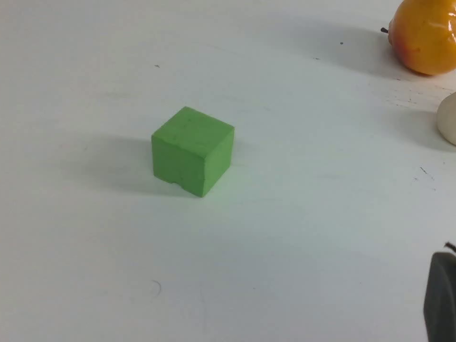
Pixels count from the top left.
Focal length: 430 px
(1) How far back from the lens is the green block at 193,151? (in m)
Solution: From the lens, the green block at 193,151 is about 0.236 meters away.
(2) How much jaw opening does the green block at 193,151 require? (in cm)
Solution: Width-wise, the green block at 193,151 comes in at 5.2 centimeters.
